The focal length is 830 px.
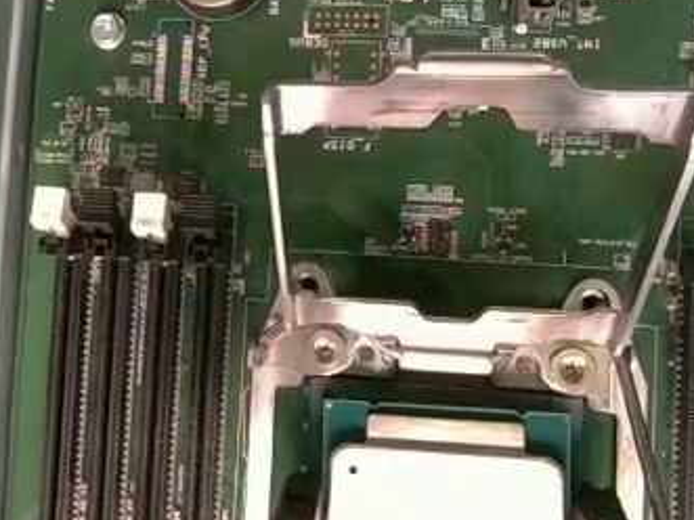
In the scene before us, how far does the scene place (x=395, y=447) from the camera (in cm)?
15.8

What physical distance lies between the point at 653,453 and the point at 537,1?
86 mm

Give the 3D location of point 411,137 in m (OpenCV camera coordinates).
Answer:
(0.013, -0.025, 0.168)

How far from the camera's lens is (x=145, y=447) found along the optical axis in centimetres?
16.9

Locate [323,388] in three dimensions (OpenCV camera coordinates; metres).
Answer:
(-0.005, 0.024, 0.162)

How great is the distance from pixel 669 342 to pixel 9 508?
0.136 m

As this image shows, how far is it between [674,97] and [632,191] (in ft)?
0.063

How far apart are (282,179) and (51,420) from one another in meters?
0.069

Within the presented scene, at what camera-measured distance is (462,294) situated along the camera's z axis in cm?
16.8

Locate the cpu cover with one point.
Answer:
(479, 99)

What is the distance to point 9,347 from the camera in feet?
0.560

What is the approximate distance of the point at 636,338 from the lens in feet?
0.544

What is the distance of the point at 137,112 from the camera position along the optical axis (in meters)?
0.171

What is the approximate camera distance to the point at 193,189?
0.551 ft

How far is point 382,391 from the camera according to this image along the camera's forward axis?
0.528 ft
